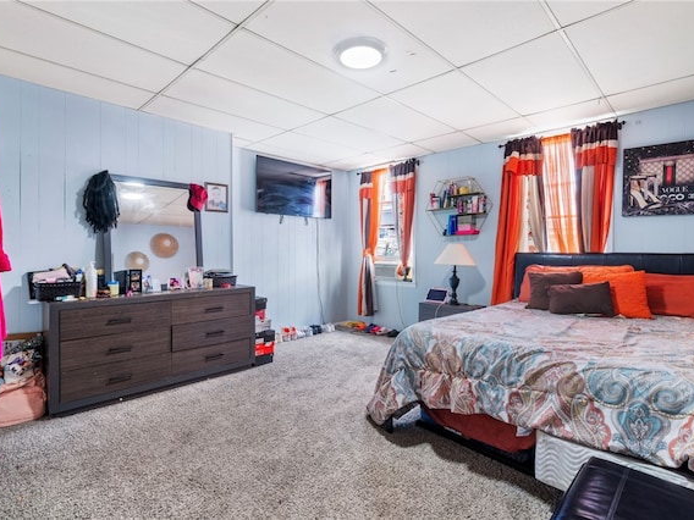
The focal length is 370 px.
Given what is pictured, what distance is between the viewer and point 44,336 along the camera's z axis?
283 cm

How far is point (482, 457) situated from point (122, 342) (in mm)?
2699

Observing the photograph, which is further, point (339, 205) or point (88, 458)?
point (339, 205)

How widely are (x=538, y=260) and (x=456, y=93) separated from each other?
191 centimetres

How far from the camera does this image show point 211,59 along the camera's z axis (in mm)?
2467

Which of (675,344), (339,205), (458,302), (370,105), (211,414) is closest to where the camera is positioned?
(675,344)

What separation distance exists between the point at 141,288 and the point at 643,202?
14.7 ft

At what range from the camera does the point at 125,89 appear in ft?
9.74

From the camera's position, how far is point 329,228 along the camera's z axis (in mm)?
5625

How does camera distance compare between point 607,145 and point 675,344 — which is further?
point 607,145

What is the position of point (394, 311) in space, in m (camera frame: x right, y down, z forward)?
(0.68, 0.74, 5.30)

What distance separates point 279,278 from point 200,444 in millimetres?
2825

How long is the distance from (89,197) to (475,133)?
3.70 m

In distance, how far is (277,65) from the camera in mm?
2523

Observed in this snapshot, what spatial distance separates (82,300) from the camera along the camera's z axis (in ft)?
9.11

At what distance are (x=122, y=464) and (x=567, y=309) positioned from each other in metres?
3.13

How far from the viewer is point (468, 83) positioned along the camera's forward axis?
2.75 m

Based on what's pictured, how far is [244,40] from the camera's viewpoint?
2.25 m

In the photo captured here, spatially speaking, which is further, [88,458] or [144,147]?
[144,147]

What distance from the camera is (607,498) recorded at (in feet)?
3.58

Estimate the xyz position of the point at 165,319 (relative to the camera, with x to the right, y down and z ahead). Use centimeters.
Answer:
(-153, 50, 316)

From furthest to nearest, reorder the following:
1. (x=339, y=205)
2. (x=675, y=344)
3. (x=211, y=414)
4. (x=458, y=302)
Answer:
1. (x=339, y=205)
2. (x=458, y=302)
3. (x=211, y=414)
4. (x=675, y=344)

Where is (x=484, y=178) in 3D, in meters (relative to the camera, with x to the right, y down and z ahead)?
(1.61, -0.95, 4.29)
